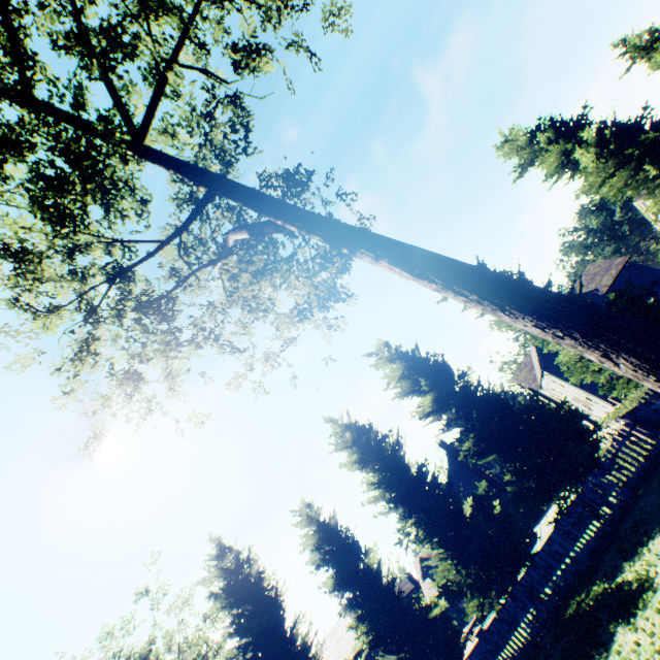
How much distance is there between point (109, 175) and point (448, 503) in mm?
18882

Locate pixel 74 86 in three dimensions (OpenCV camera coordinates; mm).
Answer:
(-7021, -6709, 9078)

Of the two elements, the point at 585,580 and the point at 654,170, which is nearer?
the point at 585,580

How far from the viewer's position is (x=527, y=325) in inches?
172

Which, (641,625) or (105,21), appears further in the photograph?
(105,21)

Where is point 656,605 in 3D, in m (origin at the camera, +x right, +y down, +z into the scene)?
(6.17, 5.21, 6.23)

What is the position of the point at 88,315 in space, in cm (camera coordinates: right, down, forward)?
(-811, -50, 1106)

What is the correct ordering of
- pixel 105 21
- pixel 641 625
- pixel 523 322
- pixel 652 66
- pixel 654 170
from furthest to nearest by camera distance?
pixel 652 66, pixel 654 170, pixel 105 21, pixel 641 625, pixel 523 322

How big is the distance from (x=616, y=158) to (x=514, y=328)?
1004 centimetres

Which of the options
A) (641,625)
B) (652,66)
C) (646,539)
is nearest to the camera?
(641,625)

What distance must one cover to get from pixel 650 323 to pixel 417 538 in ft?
48.2

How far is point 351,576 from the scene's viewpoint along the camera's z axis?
15.8 metres

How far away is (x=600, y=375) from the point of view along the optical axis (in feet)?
52.9

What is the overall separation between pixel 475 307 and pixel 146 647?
1510 inches

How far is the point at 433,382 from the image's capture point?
53.9 ft

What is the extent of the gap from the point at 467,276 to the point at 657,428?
12.7m

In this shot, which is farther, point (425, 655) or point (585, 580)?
point (425, 655)

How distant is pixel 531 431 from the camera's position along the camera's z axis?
44.7 ft

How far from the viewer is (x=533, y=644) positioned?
433 inches

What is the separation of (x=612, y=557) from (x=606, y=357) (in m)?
9.90

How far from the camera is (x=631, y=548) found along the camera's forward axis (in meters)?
8.78

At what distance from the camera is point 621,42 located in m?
19.7

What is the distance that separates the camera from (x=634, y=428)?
11609 millimetres
